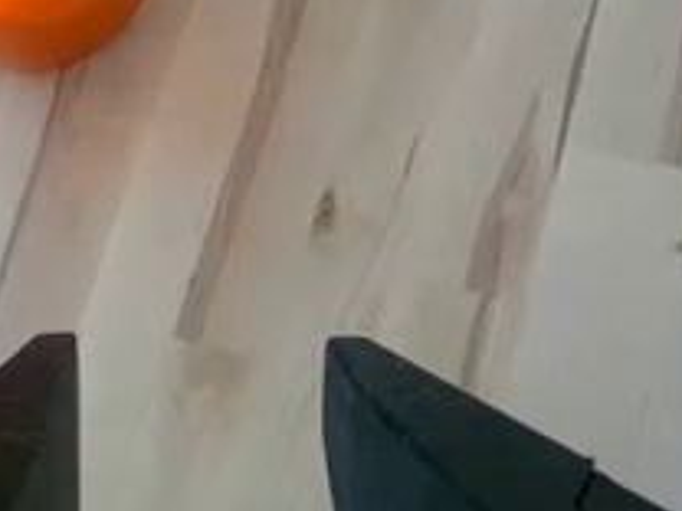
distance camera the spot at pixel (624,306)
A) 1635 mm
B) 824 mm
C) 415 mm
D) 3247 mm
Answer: C)
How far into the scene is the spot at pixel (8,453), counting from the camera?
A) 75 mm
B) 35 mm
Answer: A)
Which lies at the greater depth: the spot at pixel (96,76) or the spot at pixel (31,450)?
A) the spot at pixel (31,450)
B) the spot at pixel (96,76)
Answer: B)
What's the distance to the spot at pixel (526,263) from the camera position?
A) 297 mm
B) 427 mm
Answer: B)
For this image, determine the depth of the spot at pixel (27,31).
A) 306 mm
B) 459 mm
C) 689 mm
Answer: B)
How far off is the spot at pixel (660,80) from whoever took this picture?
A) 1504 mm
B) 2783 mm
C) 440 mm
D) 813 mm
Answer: C)
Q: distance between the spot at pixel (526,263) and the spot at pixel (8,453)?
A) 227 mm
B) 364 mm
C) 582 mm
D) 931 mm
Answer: B)
